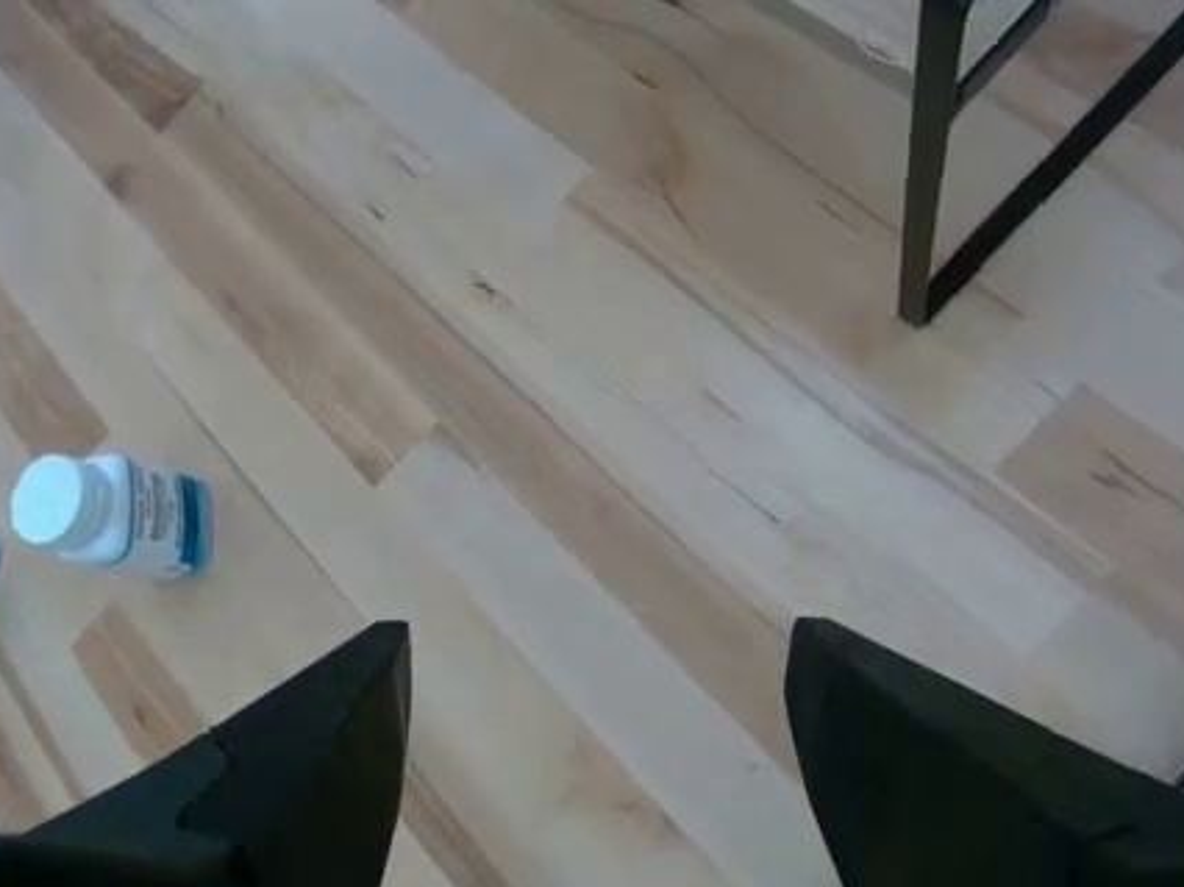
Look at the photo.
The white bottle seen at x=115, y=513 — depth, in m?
I'd estimate 0.388 m.

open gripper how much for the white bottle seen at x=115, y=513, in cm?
4.8 cm, roughly.

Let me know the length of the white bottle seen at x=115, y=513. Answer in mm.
Best guess, 87 mm.

